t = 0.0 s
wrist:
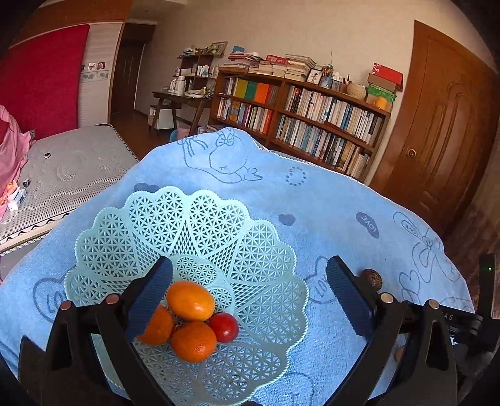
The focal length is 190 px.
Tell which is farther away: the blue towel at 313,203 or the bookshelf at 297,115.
the bookshelf
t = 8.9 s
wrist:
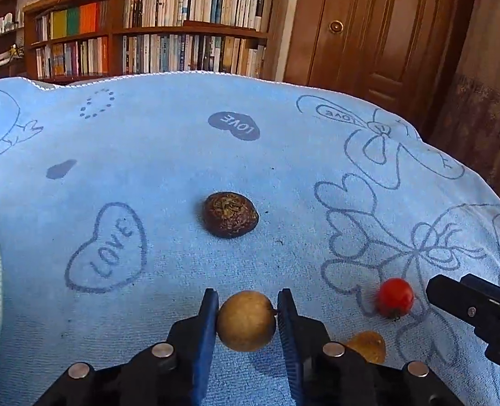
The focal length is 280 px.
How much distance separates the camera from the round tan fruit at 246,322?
about 105 millimetres
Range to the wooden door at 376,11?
about 1020 millimetres
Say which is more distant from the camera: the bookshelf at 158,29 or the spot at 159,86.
the bookshelf at 158,29
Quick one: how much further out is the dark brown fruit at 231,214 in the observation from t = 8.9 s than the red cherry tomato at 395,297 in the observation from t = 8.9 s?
about 38 millimetres
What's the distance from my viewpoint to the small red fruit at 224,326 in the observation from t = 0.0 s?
about 144 millimetres
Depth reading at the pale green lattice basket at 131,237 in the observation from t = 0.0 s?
about 181 millimetres
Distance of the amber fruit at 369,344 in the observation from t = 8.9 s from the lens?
about 128 millimetres
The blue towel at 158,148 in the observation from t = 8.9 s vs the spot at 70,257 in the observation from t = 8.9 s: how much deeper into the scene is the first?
about 122 millimetres
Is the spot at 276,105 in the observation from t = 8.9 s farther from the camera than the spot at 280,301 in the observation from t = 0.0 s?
yes
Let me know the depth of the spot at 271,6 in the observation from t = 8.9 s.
about 999 millimetres
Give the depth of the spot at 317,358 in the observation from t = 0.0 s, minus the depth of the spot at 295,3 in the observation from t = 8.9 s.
-958 millimetres
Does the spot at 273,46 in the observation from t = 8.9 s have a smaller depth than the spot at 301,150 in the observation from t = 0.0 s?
yes
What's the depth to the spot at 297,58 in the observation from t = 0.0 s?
about 1111 millimetres
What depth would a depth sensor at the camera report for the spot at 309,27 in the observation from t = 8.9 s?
about 1160 millimetres
